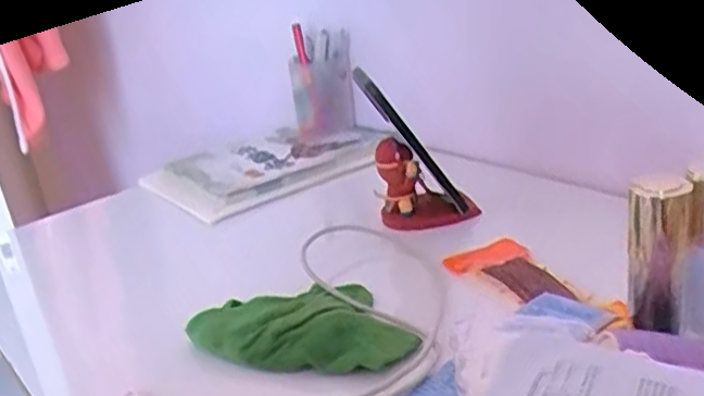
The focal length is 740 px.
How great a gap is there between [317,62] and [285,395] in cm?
56.6

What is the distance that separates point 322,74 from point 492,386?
65.3 cm

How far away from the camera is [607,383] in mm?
345

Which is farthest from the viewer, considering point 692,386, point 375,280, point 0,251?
point 0,251

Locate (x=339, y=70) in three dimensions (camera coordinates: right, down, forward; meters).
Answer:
(-0.016, -0.164, 0.942)

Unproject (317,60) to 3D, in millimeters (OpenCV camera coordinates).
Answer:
(-45, -180, 964)

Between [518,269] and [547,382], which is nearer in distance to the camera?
[547,382]

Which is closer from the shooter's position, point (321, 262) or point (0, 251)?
point (321, 262)

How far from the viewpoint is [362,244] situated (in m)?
0.681

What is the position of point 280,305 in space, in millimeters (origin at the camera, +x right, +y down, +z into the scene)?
(-51, 77, 529)

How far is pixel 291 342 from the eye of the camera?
0.510m

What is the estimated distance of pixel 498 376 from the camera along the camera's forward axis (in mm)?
358

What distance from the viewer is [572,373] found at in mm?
351

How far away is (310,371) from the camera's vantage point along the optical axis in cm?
49.7

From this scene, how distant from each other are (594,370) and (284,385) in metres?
0.222

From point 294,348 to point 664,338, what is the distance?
0.236 m

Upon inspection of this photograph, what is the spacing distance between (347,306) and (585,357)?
0.199 meters

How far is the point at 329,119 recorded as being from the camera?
0.962 meters

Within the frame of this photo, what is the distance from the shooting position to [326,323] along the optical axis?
0.514 meters

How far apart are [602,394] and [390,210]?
0.385 meters

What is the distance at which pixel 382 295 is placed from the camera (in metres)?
0.743

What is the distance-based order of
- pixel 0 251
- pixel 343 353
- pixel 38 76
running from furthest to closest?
pixel 38 76, pixel 0 251, pixel 343 353

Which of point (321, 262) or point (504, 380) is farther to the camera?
point (321, 262)
